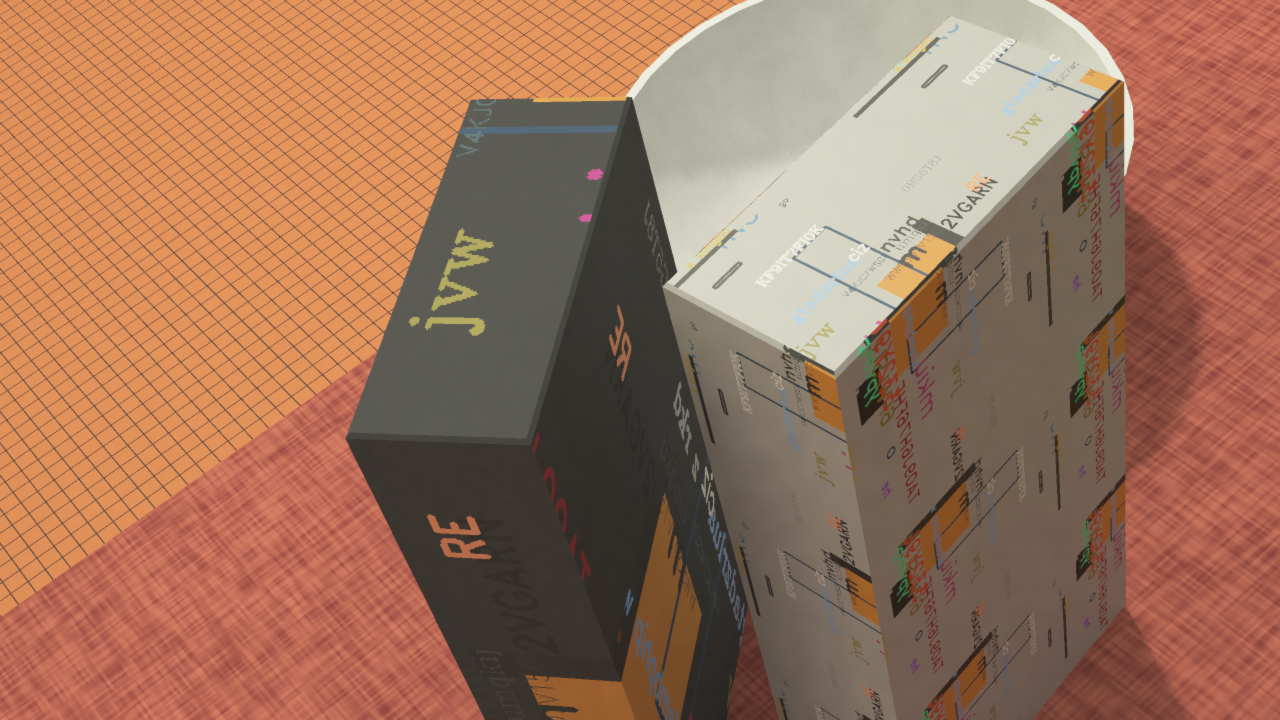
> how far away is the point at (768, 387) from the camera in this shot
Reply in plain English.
The range from the camera to the point at (768, 387) is 32.9cm.
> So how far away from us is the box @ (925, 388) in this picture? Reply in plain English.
The z-distance from the camera to the box @ (925, 388) is 33.6cm.
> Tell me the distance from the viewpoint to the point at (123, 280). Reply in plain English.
Along the camera's viewing axis, the point at (123, 280) is 169.4cm out.
